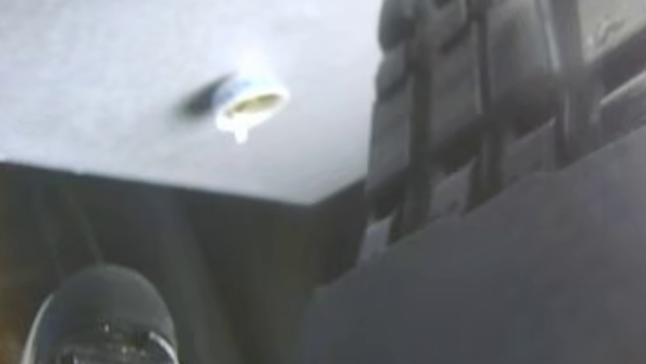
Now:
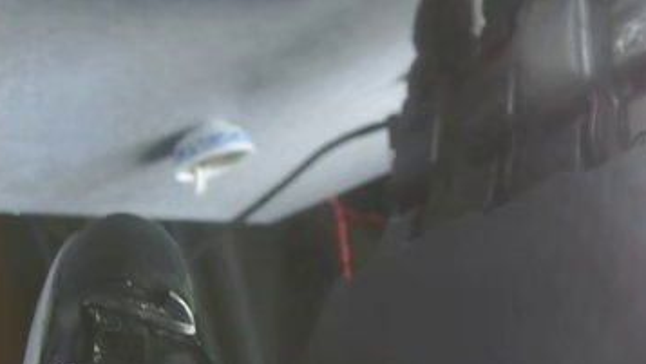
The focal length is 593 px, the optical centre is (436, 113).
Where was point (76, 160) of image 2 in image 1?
[128, 109]
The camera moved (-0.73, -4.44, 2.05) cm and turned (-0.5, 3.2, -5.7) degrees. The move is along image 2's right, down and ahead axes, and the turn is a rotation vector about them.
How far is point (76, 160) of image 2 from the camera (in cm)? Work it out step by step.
Same point in image 1: (128, 109)
Lens distortion: small
With the camera's turn undone = (128, 109) rotated by (0.5, -3.2, 5.7) degrees = (87, 70)
Shift in y = 70 − 160 = -90 px
Pixels from centre = 70 − 113 = -43 px
Depth = (focal length × move down − pixels from centre × move ahead) ÷ shift = (593 × (-4.44) − (-43) × 2.05) ÷ (-90) = (-2632.92 − (-88.15)) ÷ (-90) = -2544.77 ÷ (-90) = 28.3 cm
